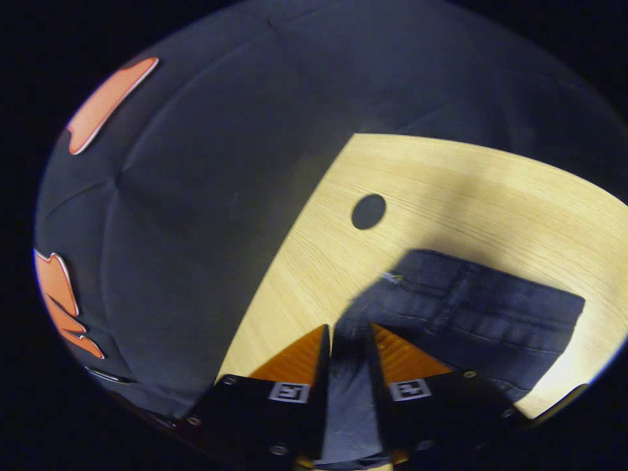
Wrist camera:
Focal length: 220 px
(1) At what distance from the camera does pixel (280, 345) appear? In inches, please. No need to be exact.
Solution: 10 inches
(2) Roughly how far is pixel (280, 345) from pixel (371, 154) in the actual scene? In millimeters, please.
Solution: 328 millimeters
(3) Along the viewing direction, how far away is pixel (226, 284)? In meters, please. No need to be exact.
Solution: 0.30 meters
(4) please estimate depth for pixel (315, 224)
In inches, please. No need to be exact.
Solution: 11 inches
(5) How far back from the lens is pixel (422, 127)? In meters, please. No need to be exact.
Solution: 0.31 meters
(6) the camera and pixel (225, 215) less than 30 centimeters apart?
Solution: yes
